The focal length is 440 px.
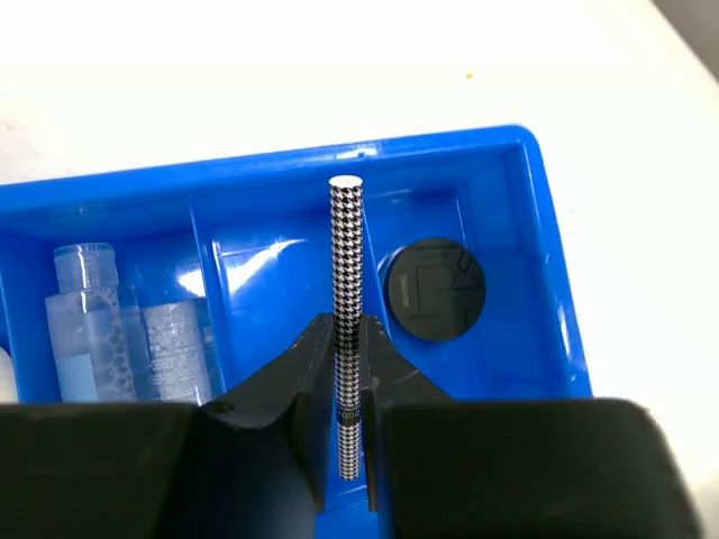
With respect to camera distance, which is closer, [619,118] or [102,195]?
[102,195]

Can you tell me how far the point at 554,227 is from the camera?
22.0 centimetres

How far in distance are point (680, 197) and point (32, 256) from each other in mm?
430

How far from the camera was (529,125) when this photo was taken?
315 millimetres

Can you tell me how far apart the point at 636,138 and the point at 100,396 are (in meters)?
0.39

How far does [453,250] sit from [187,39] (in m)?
0.21

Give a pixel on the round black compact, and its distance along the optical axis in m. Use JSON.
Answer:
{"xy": [436, 289], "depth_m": 0.258}

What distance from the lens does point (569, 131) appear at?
0.32 metres

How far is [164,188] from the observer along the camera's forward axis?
0.18 metres

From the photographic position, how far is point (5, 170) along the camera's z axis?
0.795ft

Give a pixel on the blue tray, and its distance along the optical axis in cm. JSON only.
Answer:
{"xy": [547, 241], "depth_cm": 21.9}

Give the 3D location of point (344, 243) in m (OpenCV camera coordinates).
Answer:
(-0.005, -0.009, 0.127)

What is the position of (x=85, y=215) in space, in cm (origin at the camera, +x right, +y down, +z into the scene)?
(-12.5, -2.7, 19.7)

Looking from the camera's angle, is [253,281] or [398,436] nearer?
[398,436]

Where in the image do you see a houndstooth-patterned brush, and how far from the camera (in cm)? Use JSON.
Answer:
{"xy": [346, 241], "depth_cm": 12.7}

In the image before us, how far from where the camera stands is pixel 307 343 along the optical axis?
11.4cm

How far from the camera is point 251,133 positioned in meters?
0.27

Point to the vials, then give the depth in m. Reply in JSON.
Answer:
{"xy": [124, 331], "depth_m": 0.218}

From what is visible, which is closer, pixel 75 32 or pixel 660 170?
pixel 75 32

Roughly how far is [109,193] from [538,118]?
11.06 inches

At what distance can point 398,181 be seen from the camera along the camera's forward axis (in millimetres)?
249
